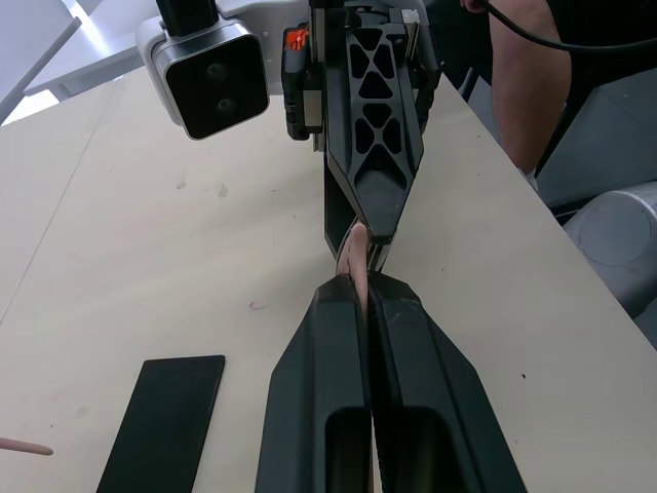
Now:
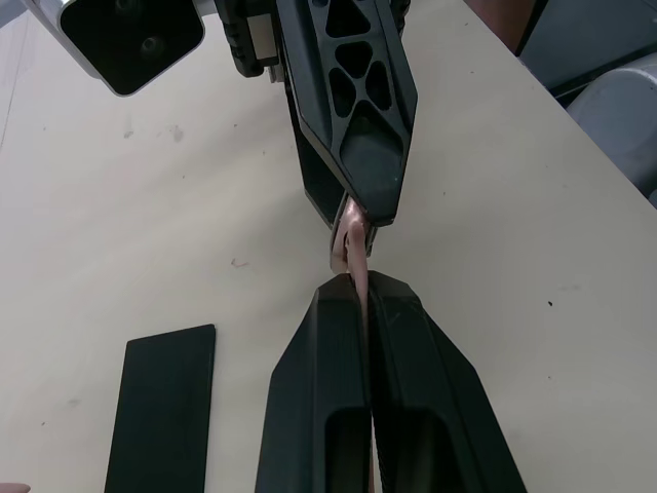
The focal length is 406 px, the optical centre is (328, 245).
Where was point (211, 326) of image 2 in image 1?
[222, 356]
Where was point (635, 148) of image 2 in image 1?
[628, 261]
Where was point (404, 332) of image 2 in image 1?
on the gripper
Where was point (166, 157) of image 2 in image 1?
[209, 209]
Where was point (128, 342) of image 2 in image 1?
[145, 361]
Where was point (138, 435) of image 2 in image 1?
[137, 446]
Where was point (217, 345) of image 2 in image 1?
[224, 374]
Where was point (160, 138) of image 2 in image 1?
[207, 192]
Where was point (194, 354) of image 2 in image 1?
[202, 379]
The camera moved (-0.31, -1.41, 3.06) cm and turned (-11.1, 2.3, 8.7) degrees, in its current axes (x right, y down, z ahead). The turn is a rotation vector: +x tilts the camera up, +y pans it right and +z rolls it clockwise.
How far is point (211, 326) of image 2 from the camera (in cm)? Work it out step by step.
Same point in image 1: (222, 356)
Lens distortion: small
With the camera's turn undone = (222, 356) rotated by (11.1, -2.3, -8.7) degrees = (220, 291)
Parallax in y = 291 − 326 = -35 px
Pixels from centre = 291 − 245 = 46 px
Depth = (focal length × move down − pixels from centre × move ahead) ÷ parallax = (406 × (-1.41) − 46 × 3.06) ÷ (-35) = (-572.46 − 140.76) ÷ (-35) = -713.22 ÷ (-35) = 20.4 cm
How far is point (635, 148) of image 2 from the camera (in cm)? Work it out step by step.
Same point in image 1: (628, 261)
Lens distortion: small
With the camera's turn undone = (628, 261) rotated by (11.1, -2.3, -8.7) degrees = (603, 138)
Parallax in x = 603 − 635 = -32 px
Pixels from centre = 603 − 328 = 275 px
Depth = (focal length × move right − pixels from centre × move ahead) ÷ parallax = (406 × (-0.31) − 275 × 3.06) ÷ (-32) = (-125.86 − 841.5) ÷ (-32) = -967.36 ÷ (-32) = 30.2 cm
